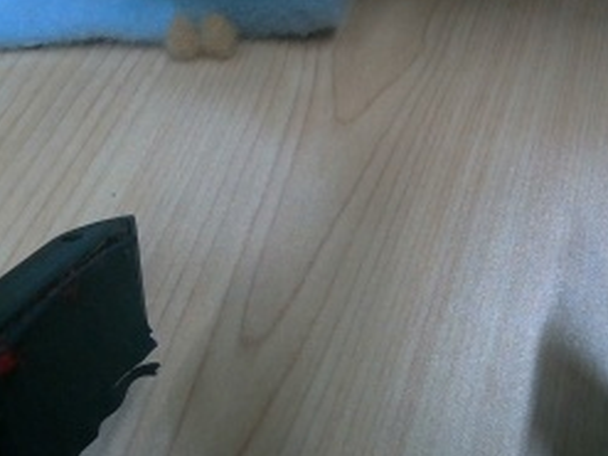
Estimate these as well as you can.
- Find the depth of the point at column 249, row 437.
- 10.2 cm
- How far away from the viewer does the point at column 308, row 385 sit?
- 10.5 cm
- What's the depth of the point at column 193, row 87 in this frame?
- 14.2 cm
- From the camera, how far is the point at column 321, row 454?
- 9.9 cm
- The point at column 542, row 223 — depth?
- 11.7 cm
